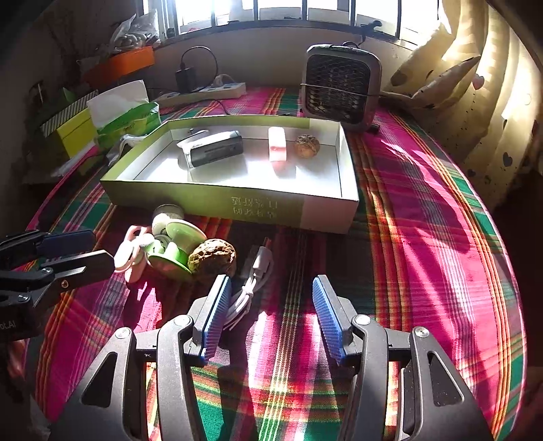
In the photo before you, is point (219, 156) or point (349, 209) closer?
point (349, 209)

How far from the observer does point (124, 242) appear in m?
0.132

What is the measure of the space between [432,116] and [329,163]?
0.498 meters

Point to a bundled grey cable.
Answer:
[251,278]

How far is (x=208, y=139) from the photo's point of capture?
0.208 meters

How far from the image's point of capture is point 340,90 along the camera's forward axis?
0.761ft

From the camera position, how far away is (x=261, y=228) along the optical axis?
16.4cm

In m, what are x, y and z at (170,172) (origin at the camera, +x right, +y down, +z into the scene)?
(-0.116, -0.065, 0.219)

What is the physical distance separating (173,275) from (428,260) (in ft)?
0.648

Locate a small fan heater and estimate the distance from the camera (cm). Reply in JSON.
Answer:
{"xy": [341, 87], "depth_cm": 23.3}

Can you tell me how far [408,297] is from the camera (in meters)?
0.120

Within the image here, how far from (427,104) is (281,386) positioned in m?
0.625

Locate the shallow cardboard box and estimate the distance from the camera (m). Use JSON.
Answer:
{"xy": [238, 200], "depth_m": 0.148}

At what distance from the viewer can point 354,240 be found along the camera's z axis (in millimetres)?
154

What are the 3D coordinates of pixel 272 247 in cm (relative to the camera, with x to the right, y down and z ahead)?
(0.2, 1.4, 15.3)

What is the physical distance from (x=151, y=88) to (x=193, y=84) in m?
0.276

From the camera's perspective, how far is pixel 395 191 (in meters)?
0.191

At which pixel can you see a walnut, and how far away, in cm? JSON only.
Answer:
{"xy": [307, 146], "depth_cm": 20.9}

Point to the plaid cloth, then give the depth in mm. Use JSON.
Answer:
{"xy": [424, 237], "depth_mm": 152}

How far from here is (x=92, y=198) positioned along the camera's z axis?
0.674 ft

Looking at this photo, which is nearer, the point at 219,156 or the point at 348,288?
the point at 348,288

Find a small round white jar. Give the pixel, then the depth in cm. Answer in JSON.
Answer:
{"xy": [168, 215], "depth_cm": 14.2}

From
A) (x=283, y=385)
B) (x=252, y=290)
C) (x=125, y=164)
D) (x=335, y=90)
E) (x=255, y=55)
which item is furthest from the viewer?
(x=255, y=55)
